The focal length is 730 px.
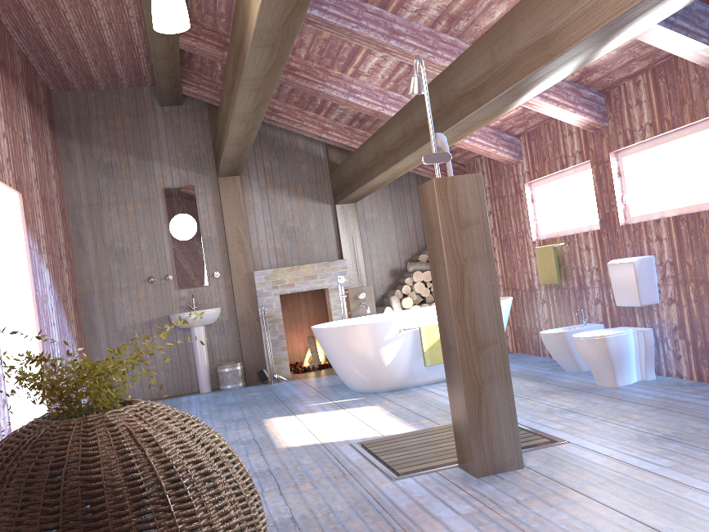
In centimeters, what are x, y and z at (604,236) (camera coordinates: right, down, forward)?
(205, -24, 589)

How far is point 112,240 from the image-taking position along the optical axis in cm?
841

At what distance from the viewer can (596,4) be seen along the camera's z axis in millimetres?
3162

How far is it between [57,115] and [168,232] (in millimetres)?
1794

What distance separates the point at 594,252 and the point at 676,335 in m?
1.15

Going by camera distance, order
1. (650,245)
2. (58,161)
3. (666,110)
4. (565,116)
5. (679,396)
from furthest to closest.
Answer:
(58,161) → (565,116) → (650,245) → (666,110) → (679,396)

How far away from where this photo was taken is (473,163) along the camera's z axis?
8.40 m

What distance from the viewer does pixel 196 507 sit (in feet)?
6.53

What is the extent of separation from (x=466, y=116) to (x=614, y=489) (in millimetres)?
2553

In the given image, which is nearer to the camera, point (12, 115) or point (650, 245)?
point (650, 245)

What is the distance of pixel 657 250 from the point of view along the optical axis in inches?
206

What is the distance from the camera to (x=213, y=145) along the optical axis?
8.66m

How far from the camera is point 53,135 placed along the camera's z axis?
812 cm

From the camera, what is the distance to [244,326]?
8607 millimetres

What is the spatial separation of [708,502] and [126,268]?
6994 millimetres

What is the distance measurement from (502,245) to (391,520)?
17.0ft

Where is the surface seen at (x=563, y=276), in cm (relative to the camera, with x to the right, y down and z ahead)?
(193, 9, 667)

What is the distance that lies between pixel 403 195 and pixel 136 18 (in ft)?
12.9

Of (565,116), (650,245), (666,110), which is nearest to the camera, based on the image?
(666,110)

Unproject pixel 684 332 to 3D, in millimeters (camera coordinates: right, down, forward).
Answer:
(2332, 471, 5072)

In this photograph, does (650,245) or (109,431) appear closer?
(109,431)

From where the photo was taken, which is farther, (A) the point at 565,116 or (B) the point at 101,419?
(A) the point at 565,116

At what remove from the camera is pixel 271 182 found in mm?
8863
